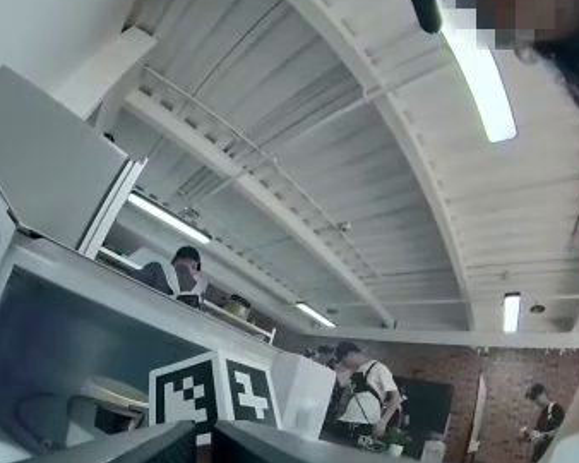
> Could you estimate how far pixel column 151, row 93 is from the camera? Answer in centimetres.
About 200.1 cm
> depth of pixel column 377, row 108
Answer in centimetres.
About 167.6 cm
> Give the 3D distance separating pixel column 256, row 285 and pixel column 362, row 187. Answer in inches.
About 90.0 in
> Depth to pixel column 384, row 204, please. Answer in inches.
About 103.2 in
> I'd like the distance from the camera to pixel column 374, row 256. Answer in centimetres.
About 330.6 cm
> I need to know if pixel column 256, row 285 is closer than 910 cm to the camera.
Yes
